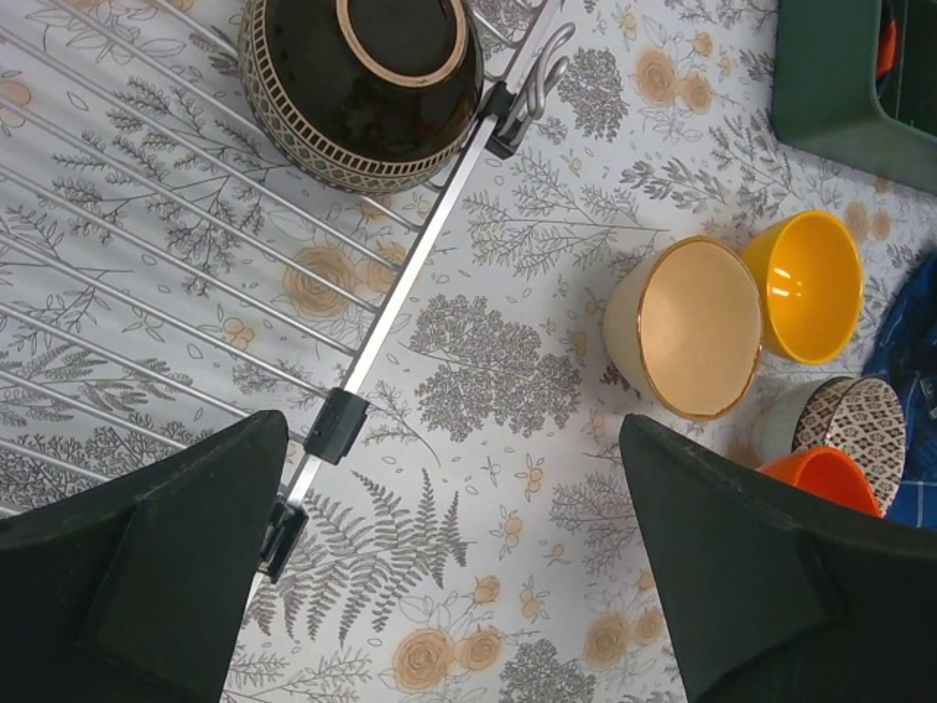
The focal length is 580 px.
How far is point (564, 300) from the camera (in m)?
0.39
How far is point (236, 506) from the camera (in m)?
0.12
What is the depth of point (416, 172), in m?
0.26
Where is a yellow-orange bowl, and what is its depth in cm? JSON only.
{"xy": [805, 262], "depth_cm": 44.1}
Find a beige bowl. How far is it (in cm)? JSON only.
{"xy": [681, 325], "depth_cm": 41.2}
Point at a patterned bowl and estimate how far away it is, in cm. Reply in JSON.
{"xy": [362, 88], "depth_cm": 22.1}
